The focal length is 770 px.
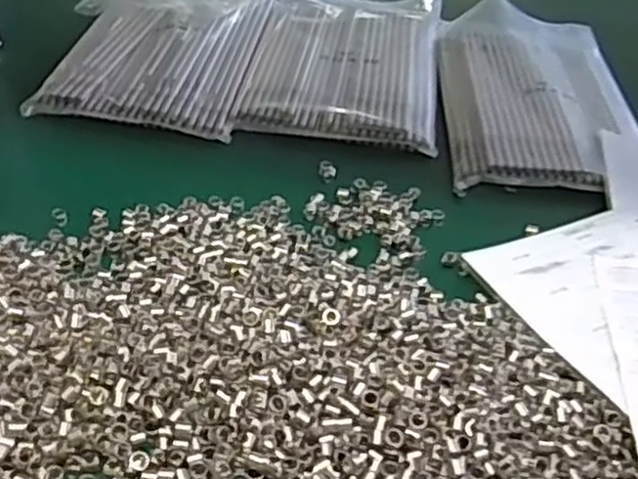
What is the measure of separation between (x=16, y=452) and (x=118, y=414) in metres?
0.06

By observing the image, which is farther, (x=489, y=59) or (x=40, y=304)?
(x=489, y=59)

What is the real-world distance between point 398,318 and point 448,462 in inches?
4.14

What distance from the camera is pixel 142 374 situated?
43.5 centimetres

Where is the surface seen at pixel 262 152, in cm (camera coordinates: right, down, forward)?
(-5.0, -7.5, 67.5)

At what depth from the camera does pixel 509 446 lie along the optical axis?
0.43 metres

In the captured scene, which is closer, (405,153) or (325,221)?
(325,221)

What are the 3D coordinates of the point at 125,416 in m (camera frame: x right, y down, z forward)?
(-0.108, 0.099, 0.423)

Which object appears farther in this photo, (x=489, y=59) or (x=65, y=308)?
(x=489, y=59)

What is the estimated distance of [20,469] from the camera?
0.40m

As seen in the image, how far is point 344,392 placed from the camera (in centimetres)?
44.0

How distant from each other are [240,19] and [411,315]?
46.9 cm

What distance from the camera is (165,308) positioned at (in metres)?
0.50

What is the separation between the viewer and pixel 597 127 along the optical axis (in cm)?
72.3

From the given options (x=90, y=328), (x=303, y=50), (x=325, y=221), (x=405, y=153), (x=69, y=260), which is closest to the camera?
(x=90, y=328)

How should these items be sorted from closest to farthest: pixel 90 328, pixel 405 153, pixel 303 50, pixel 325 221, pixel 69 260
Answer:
pixel 90 328 → pixel 69 260 → pixel 325 221 → pixel 405 153 → pixel 303 50

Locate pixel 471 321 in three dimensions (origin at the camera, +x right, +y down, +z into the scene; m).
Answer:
(0.101, 0.054, 0.503)

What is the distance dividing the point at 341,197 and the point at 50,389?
28.3cm

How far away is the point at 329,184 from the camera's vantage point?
25.20 inches

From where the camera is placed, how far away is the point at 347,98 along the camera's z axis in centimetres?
73.3

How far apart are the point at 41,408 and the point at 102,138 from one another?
0.32 m

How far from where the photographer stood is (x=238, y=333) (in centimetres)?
46.5

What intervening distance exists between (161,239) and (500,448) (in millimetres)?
283
